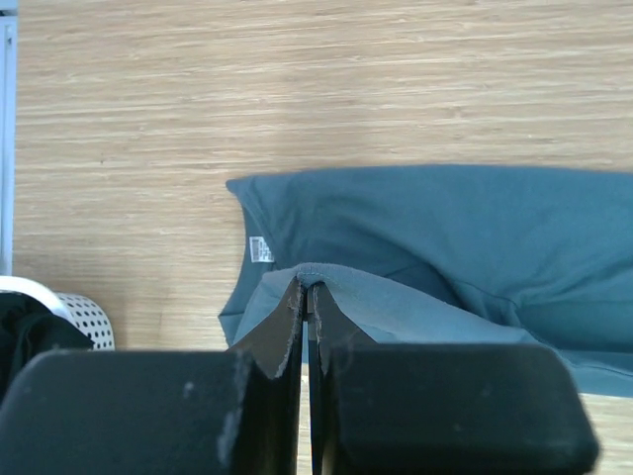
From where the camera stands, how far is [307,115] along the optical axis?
402 mm

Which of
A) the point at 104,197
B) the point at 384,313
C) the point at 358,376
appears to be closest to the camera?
the point at 358,376

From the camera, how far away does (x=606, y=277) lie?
14.27 inches

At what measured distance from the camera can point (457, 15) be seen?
38.7 centimetres

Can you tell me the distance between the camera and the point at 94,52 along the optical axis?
1.420 feet

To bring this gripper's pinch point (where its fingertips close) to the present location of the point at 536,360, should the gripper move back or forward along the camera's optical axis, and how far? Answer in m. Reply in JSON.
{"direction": "back", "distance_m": 0.116}

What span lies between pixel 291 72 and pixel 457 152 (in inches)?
7.46

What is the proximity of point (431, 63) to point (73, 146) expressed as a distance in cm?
39.8

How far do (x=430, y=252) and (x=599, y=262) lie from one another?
0.158 m

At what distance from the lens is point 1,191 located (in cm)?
44.2

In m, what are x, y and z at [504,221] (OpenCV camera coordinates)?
(0.181, -0.018, 0.374)

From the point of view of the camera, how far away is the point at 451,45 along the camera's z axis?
386mm

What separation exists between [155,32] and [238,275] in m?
0.284

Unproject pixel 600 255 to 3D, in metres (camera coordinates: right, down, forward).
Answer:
(0.268, 0.015, 0.364)

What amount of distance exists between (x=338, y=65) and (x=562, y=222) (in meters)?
0.269

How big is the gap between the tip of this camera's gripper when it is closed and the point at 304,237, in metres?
0.244

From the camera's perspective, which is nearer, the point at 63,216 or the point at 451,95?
the point at 451,95

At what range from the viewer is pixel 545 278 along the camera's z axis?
369mm

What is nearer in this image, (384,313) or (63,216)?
(384,313)

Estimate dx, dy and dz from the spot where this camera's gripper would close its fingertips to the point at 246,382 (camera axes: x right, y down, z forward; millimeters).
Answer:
(-4, -4, -111)

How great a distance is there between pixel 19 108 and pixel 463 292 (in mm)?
529

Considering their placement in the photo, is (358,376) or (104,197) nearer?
(358,376)

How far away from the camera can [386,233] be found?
0.387m

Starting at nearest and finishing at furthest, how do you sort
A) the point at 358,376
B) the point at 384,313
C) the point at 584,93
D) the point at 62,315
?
1. the point at 358,376
2. the point at 384,313
3. the point at 62,315
4. the point at 584,93

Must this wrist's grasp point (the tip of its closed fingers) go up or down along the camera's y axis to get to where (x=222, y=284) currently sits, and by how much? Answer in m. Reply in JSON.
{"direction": "down", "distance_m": 0.029}

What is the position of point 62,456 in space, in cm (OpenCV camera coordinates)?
(-1.9, 1.6, 2.8)

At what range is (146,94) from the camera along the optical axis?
0.424 meters
